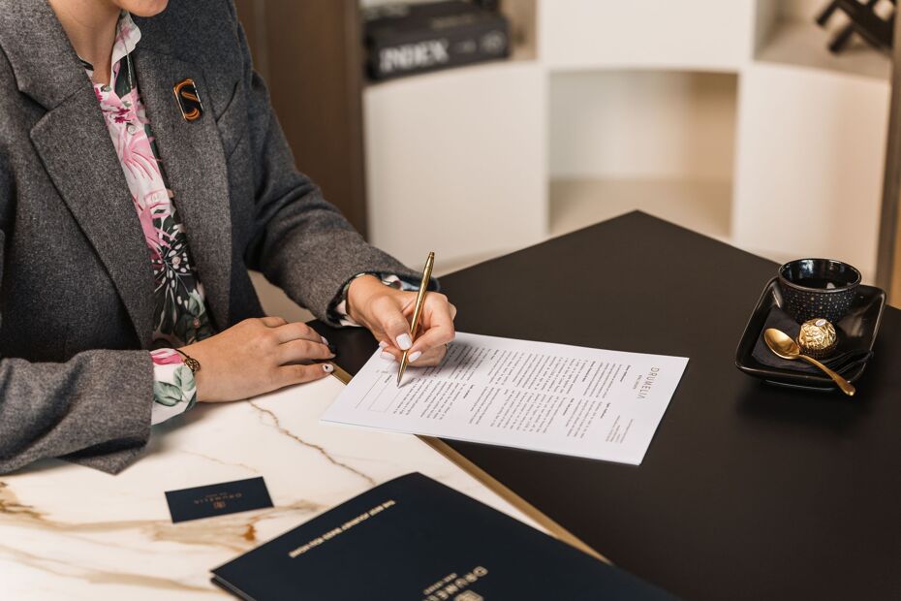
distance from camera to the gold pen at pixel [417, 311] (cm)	155.2
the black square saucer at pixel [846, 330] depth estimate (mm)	1563
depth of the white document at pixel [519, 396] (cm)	148.5
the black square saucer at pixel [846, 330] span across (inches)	5.5
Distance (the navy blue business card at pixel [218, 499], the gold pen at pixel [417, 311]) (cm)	29.9
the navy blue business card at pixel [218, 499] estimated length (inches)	3.2
